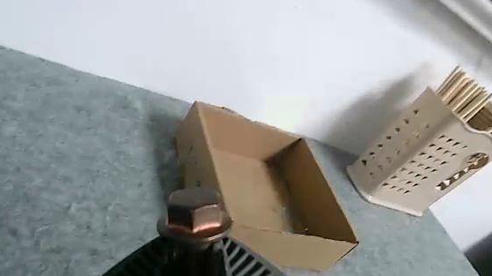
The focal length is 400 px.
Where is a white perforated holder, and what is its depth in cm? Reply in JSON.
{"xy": [425, 151], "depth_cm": 50.3}
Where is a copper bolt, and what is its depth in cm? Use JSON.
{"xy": [194, 218], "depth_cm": 10.3}
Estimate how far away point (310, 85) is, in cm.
52.0
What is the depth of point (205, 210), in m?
0.104
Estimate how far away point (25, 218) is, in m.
0.275
